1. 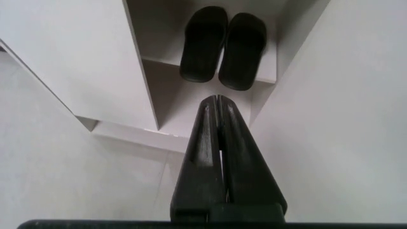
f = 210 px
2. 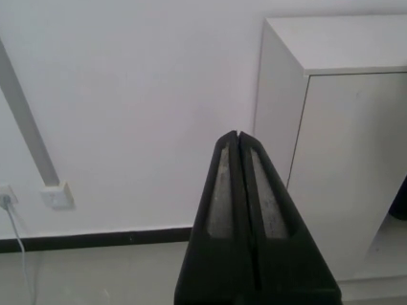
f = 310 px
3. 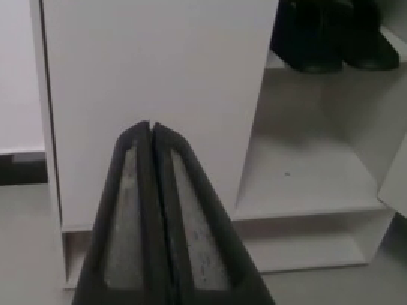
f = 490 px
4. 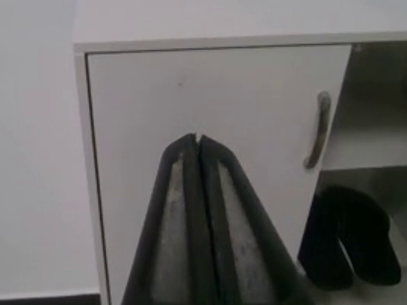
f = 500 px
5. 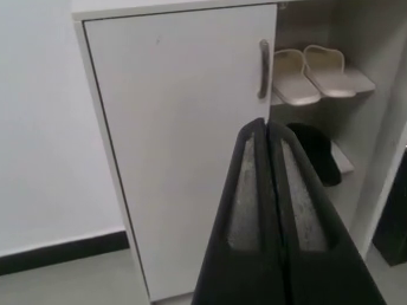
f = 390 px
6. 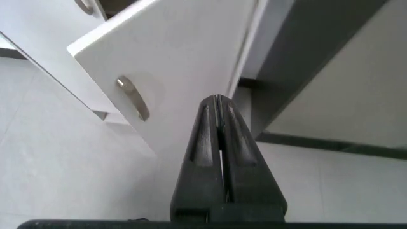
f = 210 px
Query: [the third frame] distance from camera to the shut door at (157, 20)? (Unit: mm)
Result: 458 mm.
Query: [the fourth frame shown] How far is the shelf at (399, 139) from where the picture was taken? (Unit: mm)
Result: 645 mm.
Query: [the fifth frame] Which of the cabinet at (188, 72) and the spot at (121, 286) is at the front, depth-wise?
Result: The cabinet at (188, 72).
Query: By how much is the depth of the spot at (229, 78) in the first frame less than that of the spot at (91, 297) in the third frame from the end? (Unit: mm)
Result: 507 mm.
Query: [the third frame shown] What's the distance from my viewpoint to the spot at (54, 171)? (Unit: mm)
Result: 525 mm.
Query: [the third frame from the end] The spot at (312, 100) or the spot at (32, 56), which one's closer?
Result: The spot at (312, 100).
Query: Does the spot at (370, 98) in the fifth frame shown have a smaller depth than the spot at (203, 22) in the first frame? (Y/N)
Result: N.
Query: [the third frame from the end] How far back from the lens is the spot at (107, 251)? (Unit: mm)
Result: 506 mm.
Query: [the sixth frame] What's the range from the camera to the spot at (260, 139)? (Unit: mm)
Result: 939 mm.
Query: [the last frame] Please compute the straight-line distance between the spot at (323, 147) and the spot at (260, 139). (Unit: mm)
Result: 301 mm.
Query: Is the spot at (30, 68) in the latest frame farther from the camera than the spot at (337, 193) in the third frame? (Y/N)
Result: Y.
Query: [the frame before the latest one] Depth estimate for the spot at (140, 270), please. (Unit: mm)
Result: 685 mm.
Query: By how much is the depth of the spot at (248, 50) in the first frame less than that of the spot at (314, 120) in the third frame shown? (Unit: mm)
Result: 433 mm.
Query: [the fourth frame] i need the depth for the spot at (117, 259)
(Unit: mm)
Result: 516 mm.
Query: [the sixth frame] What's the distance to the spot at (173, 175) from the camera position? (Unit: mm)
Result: 948 mm.
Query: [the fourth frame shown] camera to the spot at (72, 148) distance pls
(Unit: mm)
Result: 740 mm.
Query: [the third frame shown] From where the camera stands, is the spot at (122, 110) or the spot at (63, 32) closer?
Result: The spot at (63, 32).
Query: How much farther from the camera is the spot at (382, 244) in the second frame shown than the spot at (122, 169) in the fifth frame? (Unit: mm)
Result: 333 mm.
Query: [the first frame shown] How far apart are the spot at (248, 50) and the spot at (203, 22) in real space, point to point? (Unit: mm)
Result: 117 mm.
